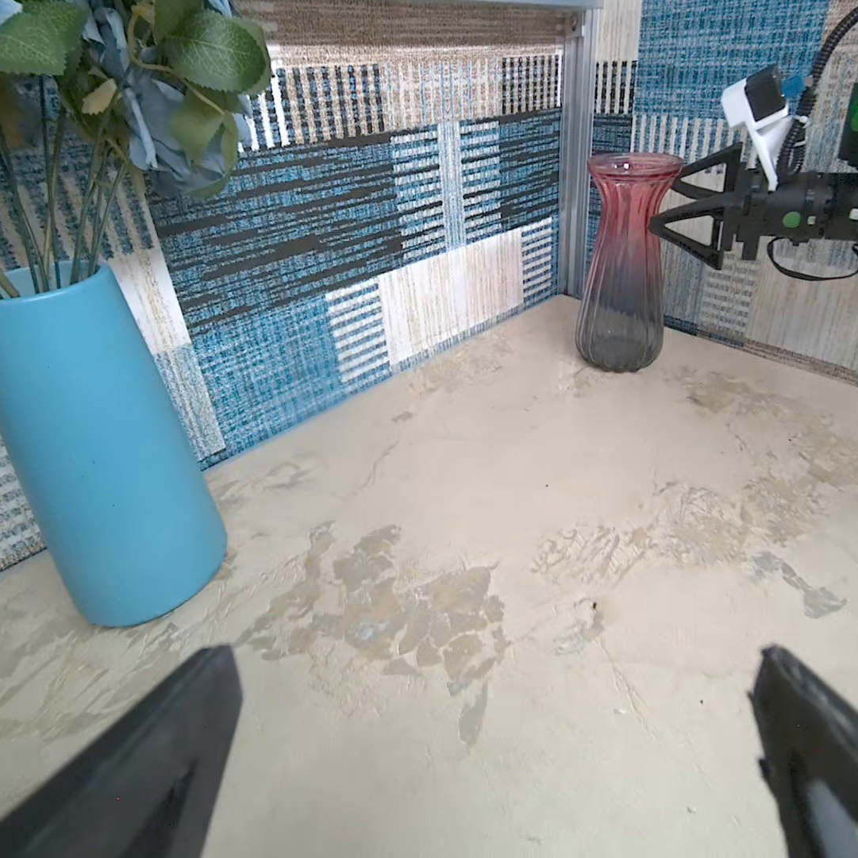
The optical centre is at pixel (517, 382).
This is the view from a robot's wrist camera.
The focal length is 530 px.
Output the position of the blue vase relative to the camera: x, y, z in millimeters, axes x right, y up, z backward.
-227, -13, -295
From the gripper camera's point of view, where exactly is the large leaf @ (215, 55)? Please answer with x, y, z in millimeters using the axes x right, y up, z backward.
-136, 146, -264
